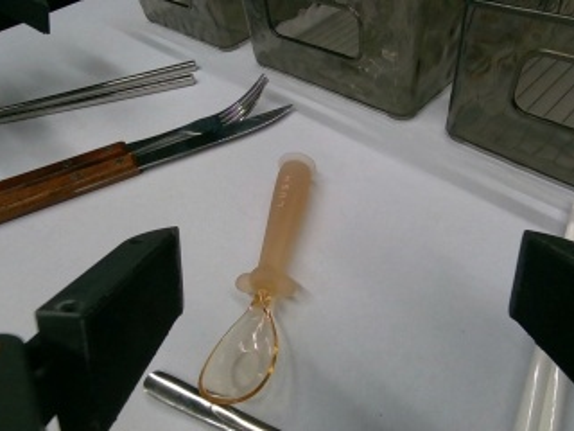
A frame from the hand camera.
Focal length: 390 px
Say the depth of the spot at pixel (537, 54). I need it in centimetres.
~15.9 centimetres
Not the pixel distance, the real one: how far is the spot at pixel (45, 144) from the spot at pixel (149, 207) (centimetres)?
~13.0 centimetres
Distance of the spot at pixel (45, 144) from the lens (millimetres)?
~297 millimetres
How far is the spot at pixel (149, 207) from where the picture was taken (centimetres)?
~22.9 centimetres
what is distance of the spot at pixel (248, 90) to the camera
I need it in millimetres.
~275 millimetres
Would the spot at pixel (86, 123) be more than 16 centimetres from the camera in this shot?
Yep
